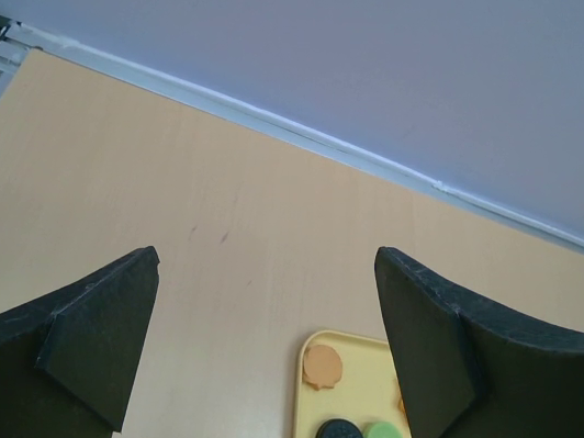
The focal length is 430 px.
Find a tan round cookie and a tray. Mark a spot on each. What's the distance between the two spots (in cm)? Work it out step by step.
Tan round cookie: pixel (322, 367), depth ≈ 42.0 cm
Tray: pixel (363, 399), depth ≈ 43.2 cm
Difference in the image plane ≈ 5.7 cm
Depth difference = 43.2 - 42.0 = 1.2 cm
Distance = √(difference in the image plane² + depth difference²) = √(5.7² + 1.2²) = 5.8 cm
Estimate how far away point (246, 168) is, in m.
0.51
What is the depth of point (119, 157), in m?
0.45
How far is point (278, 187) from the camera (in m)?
0.52
